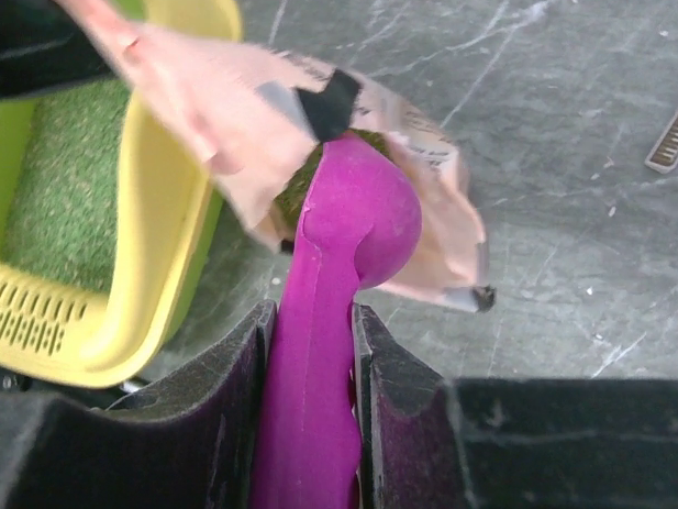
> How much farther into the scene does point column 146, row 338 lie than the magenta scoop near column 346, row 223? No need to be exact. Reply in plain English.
My estimate is 208 millimeters.
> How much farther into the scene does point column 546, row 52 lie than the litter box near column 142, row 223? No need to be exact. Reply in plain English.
My estimate is 65 millimeters.
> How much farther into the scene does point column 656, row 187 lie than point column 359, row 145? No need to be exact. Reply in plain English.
My estimate is 187 millimeters.
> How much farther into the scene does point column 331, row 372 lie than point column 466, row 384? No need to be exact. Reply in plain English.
My estimate is 79 millimeters.
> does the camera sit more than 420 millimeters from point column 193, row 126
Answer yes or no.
no
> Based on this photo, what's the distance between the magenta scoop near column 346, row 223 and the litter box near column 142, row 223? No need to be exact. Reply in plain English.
Around 229 millimeters.
